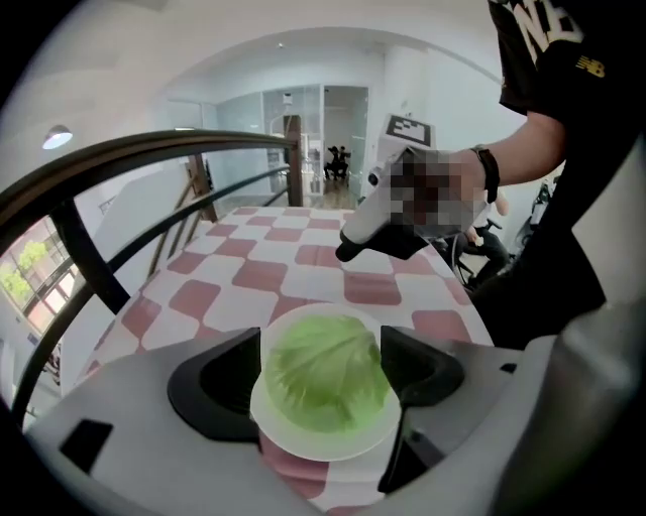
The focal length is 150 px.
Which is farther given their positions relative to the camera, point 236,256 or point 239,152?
point 239,152

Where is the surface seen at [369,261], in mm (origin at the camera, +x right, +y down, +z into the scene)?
(87, 9, 263)

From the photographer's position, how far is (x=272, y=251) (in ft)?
0.925

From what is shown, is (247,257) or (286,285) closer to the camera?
(286,285)

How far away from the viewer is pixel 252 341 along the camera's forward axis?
0.085 m

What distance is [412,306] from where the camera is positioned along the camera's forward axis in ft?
0.606

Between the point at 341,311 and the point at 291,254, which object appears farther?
the point at 291,254

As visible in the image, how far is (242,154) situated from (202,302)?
3937mm

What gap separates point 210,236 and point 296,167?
1.231m

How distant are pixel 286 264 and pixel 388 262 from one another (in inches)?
7.09

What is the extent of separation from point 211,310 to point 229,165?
4.107 metres

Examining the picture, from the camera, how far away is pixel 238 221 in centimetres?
39.5

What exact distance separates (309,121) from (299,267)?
391.8 cm

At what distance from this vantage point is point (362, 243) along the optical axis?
0.124 m

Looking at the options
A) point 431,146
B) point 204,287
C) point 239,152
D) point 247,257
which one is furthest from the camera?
point 239,152

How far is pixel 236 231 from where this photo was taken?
1.139 ft

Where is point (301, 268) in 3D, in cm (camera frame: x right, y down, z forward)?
(-3.2, 2.0, 24.6)

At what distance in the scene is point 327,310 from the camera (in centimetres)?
17.3

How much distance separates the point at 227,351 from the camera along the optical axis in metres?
0.061

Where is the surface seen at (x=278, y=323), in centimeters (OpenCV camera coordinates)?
(-4.7, 7.4, 15.7)

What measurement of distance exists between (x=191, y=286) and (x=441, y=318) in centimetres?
37.5

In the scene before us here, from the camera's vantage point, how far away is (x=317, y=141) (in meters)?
2.997

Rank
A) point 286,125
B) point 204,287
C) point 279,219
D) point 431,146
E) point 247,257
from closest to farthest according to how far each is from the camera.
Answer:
point 431,146 → point 204,287 → point 247,257 → point 279,219 → point 286,125
